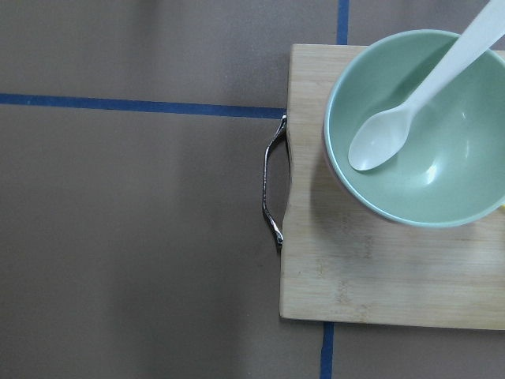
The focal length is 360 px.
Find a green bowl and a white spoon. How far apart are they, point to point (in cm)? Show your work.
Green bowl: at (444, 181), depth ≈ 27.8 cm
White spoon: at (379, 138), depth ≈ 28.2 cm
Difference across the image ≈ 5.8 cm
Depth difference = 28.2 - 27.8 = 0.4 cm
Straight-line distance = sqrt(difference across the image^2 + depth difference^2) = sqrt(5.8^2 + 0.4^2) = 5.8 cm
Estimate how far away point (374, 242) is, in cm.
30.7
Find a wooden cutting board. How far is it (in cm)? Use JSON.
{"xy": [357, 266], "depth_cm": 30.6}
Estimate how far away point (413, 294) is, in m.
0.303
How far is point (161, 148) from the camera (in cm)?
33.2
